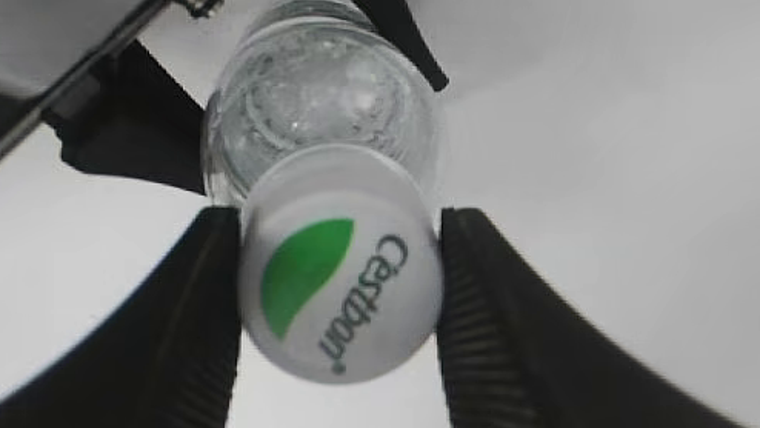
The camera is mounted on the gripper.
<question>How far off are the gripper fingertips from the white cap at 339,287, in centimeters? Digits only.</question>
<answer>1.3</answer>
